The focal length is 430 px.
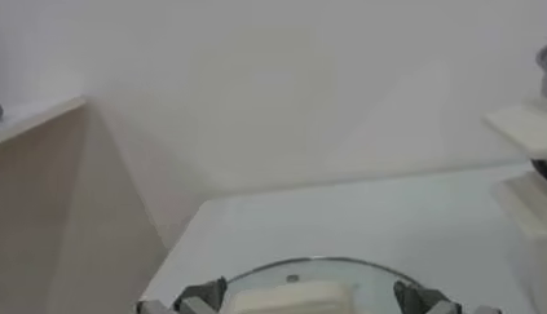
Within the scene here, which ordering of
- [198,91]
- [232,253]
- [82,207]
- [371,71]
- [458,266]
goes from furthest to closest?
1. [82,207]
2. [198,91]
3. [371,71]
4. [232,253]
5. [458,266]

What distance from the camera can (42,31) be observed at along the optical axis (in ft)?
2.244

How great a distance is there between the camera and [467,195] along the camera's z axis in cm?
55.7

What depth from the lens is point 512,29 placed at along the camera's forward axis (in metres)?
0.564

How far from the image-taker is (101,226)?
791mm

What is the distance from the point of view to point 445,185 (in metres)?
0.596

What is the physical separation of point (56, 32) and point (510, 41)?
665mm

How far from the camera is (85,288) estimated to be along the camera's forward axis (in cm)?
84.8

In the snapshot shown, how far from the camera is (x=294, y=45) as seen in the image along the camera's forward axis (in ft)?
2.046

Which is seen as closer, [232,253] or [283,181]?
[232,253]

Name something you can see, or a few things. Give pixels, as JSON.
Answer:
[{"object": "round glass lid", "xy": [307, 283]}]

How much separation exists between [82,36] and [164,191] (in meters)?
0.274

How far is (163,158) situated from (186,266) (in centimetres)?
24.4

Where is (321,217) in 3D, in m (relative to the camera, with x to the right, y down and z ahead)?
(0.066, 0.084, 0.581)

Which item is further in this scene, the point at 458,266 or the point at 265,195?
the point at 265,195

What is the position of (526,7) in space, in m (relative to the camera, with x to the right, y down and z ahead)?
(0.334, -0.197, 0.552)

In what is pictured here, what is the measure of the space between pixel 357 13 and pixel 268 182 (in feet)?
0.958

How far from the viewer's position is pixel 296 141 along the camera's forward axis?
672mm
